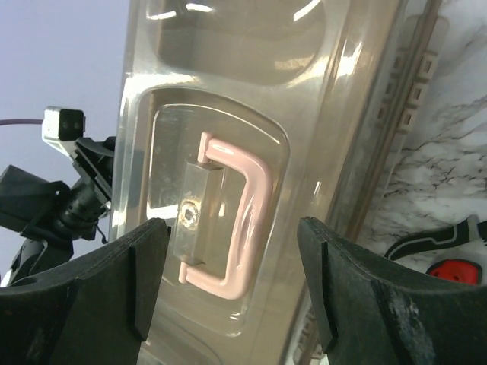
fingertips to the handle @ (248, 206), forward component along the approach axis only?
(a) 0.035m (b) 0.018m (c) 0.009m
a

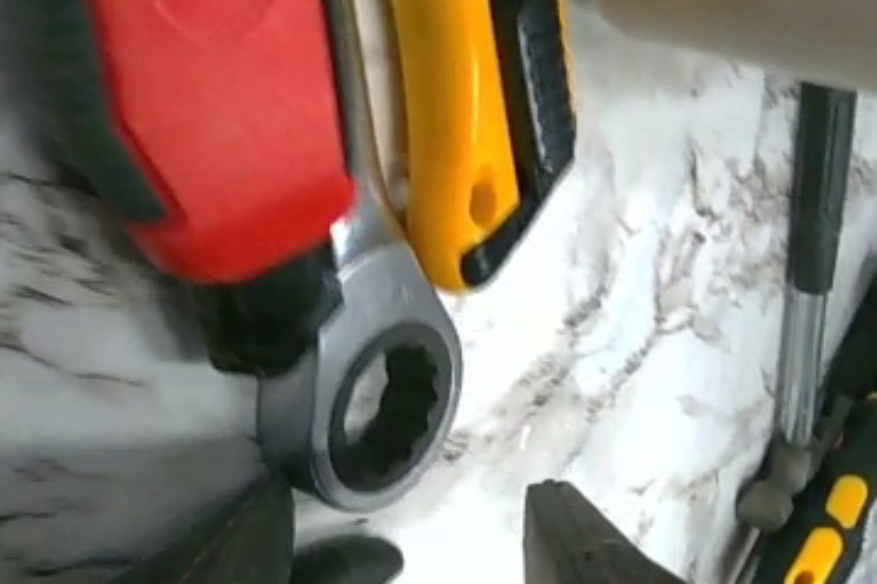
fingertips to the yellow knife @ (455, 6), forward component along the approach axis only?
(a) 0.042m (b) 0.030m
a

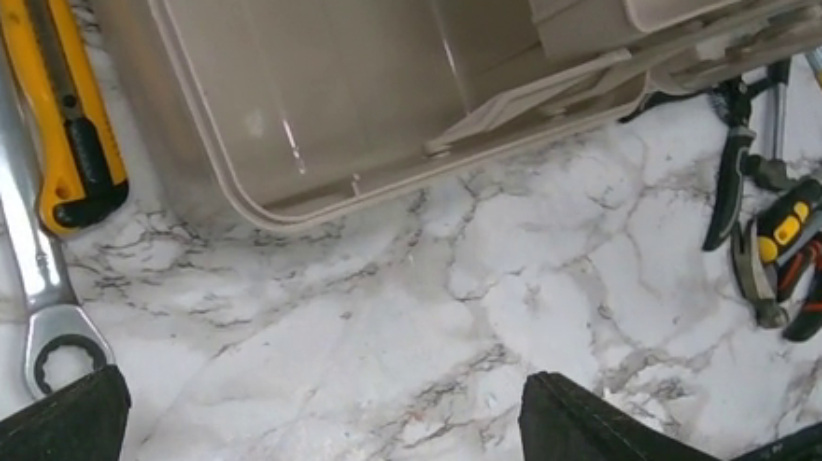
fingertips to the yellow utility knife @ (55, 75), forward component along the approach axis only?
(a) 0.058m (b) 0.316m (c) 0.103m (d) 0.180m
d

